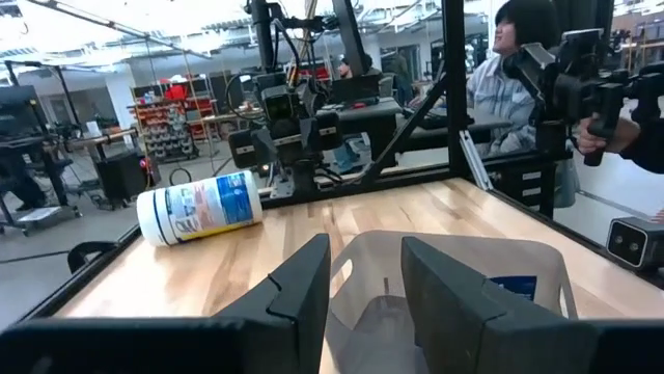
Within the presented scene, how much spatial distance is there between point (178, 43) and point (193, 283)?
11.935 feet

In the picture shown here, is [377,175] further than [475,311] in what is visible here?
Yes

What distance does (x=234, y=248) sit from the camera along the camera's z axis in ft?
1.439

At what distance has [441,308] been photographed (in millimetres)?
75

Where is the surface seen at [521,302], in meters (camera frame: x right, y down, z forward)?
(0.035, 0.021, 0.063)

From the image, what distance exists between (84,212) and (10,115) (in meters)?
1.399

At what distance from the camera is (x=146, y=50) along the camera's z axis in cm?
335.2

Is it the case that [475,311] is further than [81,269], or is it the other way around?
[81,269]

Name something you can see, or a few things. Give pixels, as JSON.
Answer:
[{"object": "person", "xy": [500, 91]}, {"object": "grey bin", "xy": [496, 257]}]

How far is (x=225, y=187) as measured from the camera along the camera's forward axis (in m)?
0.472

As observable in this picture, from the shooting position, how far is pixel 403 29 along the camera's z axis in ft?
9.864

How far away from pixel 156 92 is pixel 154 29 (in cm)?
60.3

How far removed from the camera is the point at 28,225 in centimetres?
273.2

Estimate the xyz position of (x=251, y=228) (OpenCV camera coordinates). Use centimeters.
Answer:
(-12.0, 5.5, 48.4)

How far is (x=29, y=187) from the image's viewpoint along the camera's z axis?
10.421ft

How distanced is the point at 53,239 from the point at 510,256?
10.371 ft

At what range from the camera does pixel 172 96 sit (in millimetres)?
3416

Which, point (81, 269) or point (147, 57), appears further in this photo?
point (147, 57)
